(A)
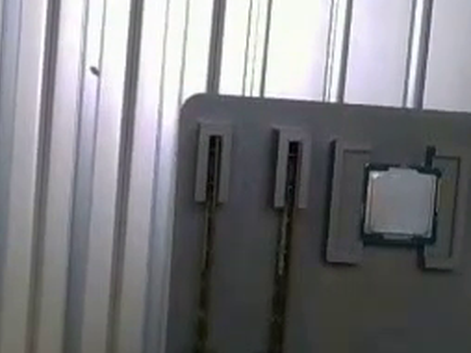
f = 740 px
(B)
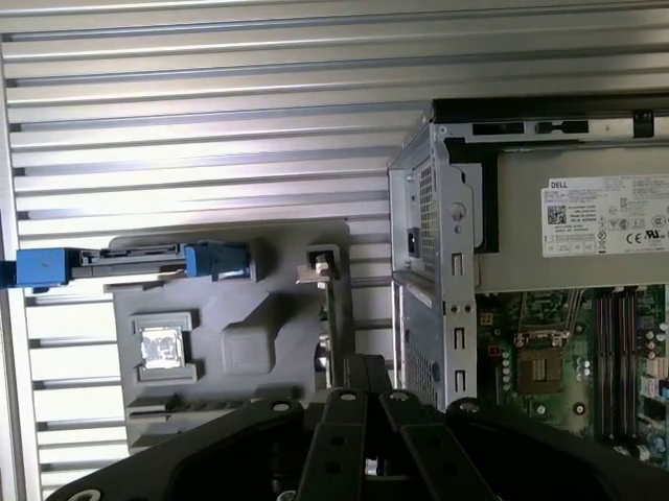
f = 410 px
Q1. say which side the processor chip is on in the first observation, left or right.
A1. Right

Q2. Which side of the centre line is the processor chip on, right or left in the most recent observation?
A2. Left

